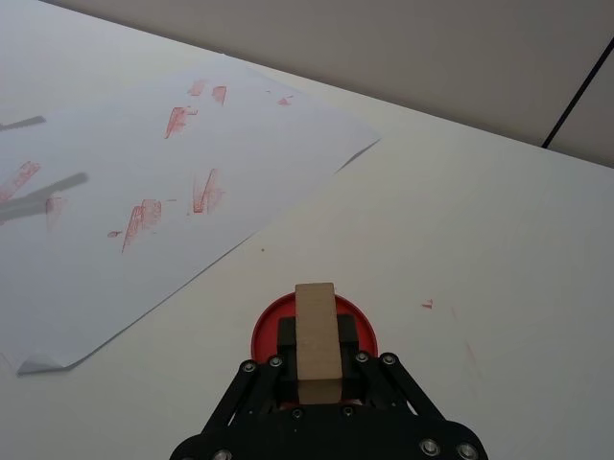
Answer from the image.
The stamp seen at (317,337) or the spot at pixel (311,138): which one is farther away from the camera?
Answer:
Farther: the spot at pixel (311,138)
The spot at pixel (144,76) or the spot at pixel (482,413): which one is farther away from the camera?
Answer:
Farther: the spot at pixel (144,76)
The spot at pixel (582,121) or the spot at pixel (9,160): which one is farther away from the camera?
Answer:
Farther: the spot at pixel (582,121)
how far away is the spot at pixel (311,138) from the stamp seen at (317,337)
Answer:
Roughly 217 mm in a straight line.
